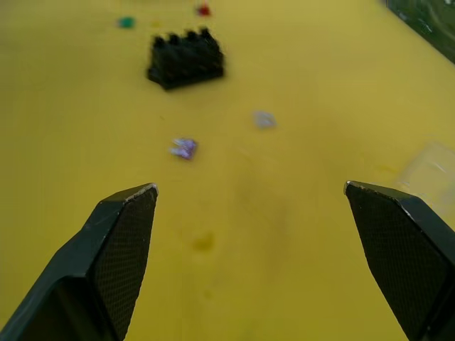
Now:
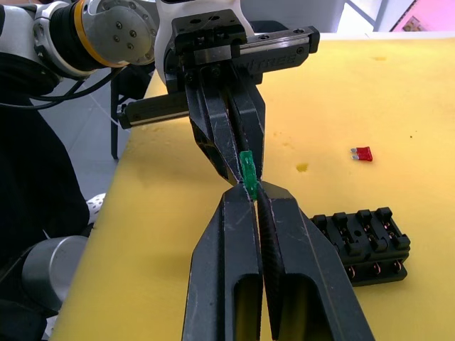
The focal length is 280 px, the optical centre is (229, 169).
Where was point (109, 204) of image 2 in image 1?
out of view
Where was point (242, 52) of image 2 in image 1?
out of view
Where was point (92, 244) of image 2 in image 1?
out of view
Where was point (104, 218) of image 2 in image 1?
out of view
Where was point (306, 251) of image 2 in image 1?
on the gripper
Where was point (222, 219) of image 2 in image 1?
on the gripper
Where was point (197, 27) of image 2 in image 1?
out of view
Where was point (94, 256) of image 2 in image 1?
out of view
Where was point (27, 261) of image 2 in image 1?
out of view
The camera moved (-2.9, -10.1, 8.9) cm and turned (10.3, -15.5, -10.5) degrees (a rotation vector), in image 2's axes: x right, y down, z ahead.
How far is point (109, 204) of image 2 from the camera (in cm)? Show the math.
Same point in image 1: out of view, so can't triangulate
Estimated depth ≈ 24.7 cm
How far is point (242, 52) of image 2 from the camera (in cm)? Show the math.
Same point in image 1: out of view, so can't triangulate
Estimated depth ≈ 14.4 cm
